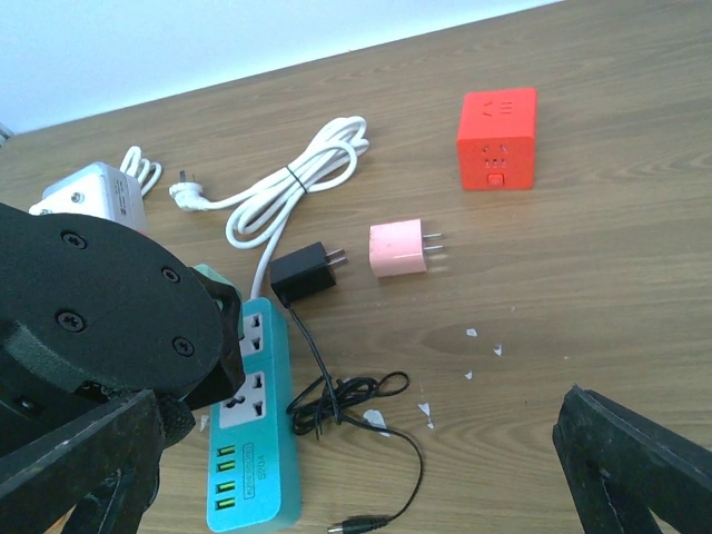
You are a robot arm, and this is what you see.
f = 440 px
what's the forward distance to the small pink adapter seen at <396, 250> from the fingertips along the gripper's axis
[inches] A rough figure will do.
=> 9 inches forward.
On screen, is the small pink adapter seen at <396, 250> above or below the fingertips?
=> In the photo, the small pink adapter seen at <396, 250> is above the fingertips.
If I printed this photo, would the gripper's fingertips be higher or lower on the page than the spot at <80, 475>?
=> The gripper's fingertips are higher in the photo.
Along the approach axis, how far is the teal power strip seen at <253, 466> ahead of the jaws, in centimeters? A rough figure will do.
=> About 12 centimeters.
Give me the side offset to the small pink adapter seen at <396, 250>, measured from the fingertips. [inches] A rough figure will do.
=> About 1 inch right, I think.
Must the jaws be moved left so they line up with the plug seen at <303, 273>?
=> Yes.
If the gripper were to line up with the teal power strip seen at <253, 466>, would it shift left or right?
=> Left, that's it.
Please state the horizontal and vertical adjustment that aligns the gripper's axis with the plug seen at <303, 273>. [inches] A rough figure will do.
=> Go 2 inches left and 3 inches down.
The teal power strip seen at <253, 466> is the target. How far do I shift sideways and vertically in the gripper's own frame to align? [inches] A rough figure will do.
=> Move 3 inches left and 6 inches down.
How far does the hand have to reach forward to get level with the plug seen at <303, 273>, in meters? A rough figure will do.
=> Around 0.24 meters to go.
